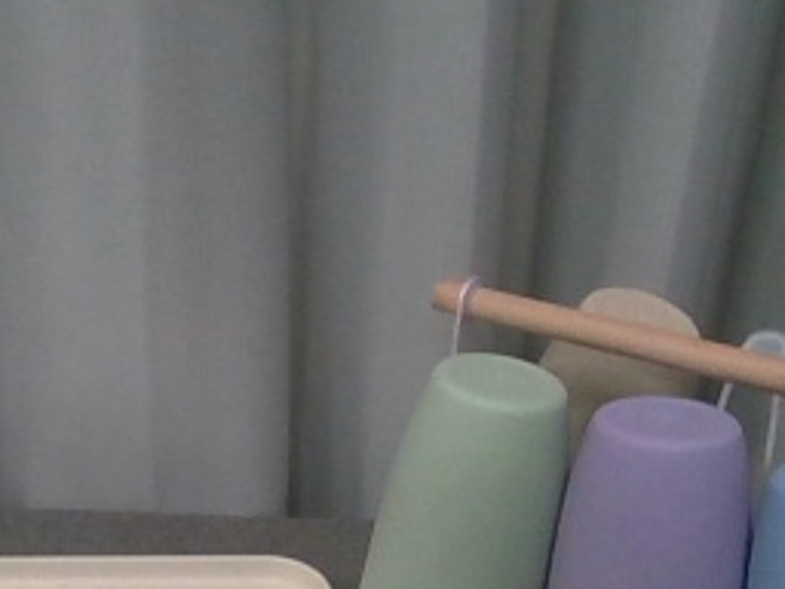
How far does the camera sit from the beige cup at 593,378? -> 48.7cm
